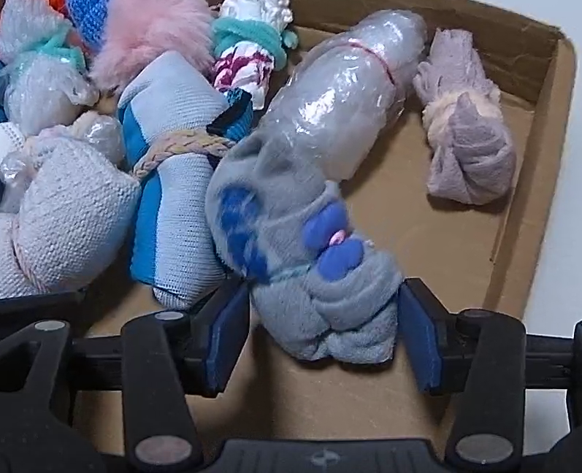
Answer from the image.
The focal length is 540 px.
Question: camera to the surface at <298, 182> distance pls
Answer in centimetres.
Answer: 13.7

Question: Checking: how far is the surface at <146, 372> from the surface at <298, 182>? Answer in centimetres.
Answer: 7.1

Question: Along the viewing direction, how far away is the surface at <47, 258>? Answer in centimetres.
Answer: 15.2

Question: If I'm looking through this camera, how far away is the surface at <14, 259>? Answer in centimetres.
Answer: 15.3

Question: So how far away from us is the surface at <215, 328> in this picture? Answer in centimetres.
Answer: 10.4

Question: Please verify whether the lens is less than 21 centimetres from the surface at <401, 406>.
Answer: yes

